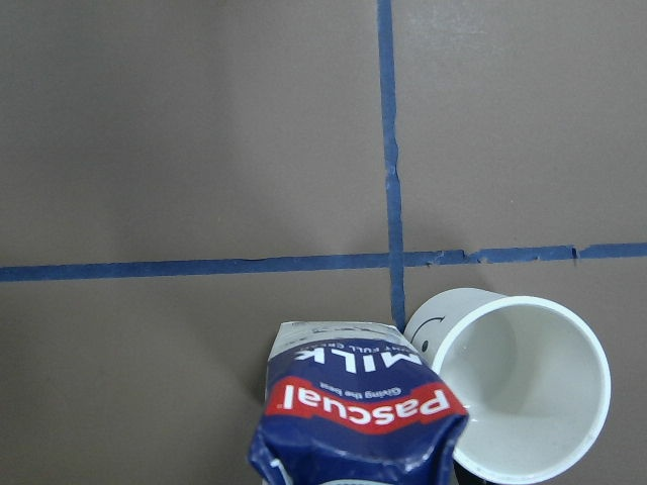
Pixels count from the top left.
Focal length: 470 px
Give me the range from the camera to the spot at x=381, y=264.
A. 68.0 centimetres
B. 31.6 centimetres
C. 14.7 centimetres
B
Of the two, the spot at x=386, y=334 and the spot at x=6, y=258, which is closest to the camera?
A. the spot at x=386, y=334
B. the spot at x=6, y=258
A
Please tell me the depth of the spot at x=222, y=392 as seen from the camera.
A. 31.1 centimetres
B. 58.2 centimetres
A
